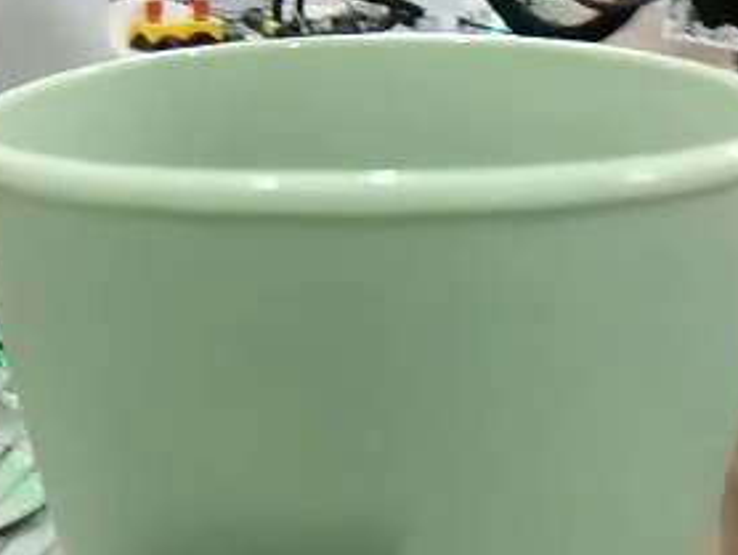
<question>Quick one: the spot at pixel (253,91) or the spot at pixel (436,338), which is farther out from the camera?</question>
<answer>The spot at pixel (253,91) is deeper.</answer>
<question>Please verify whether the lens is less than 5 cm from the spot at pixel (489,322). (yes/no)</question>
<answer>No.</answer>
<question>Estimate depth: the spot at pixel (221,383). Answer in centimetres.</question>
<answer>6.4 cm from the camera.</answer>
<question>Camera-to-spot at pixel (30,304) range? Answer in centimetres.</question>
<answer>Approximately 7.0 cm.</answer>
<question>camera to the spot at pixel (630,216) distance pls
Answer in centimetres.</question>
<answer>Its depth is about 6.1 cm.</answer>
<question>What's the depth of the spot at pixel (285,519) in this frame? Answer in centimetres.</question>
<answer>Its depth is about 6.8 cm.</answer>
